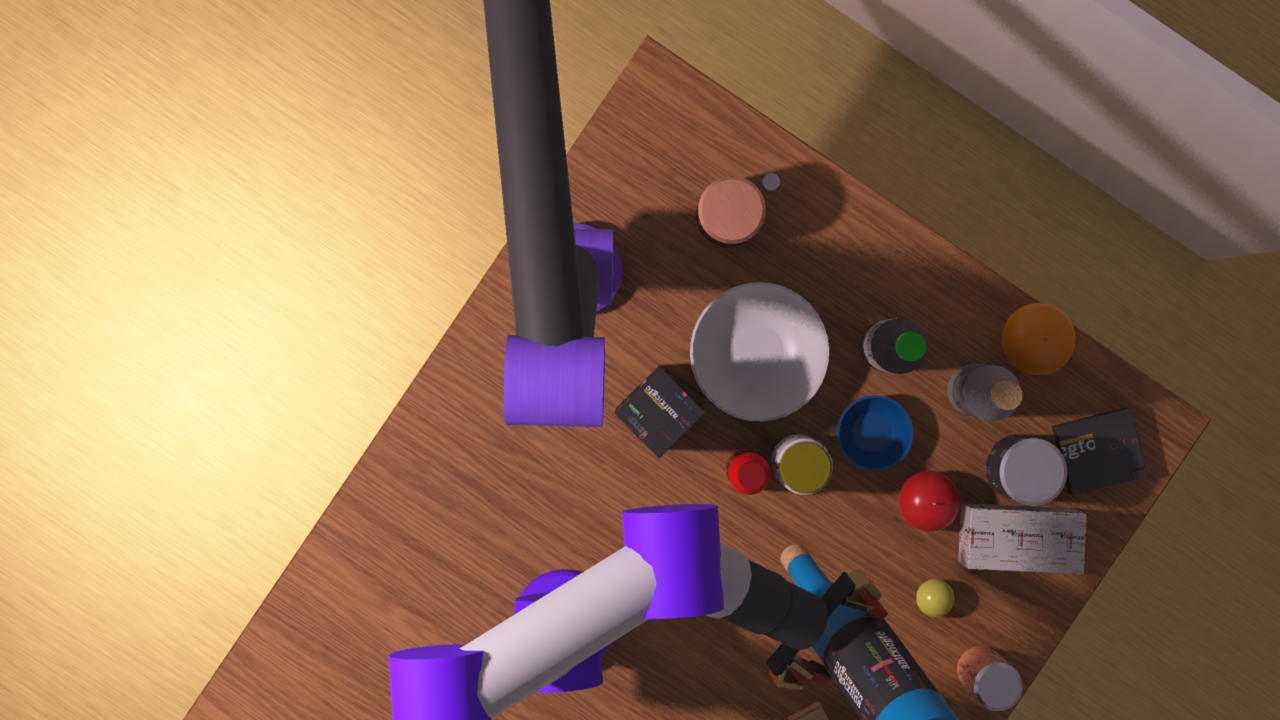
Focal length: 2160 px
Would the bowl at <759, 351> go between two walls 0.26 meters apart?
Yes.
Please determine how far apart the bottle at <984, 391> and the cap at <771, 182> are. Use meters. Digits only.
0.36
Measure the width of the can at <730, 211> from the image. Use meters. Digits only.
0.08
